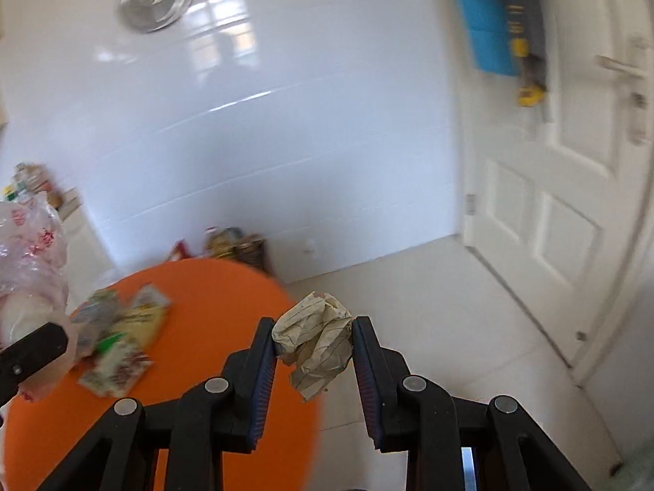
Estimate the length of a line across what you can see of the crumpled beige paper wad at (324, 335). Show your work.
Real span ≈ 3.2 cm
Opposite edges: (287, 365), (351, 314)
Span in the image = √((351 − 287)² + (365 − 314)²) = 82 px
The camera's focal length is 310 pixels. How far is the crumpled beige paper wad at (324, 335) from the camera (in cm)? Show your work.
Distance = focal length × real span ÷ span in the image = 310 × 3.2 ÷ 82 = 12.1 cm
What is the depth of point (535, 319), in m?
1.008
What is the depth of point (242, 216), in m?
1.373
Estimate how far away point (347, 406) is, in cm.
95.5
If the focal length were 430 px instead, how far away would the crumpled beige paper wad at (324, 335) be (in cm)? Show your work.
Distance = focal length × real span ÷ span in the image = 430 × 3.2 ÷ 82 = 16.8 cm
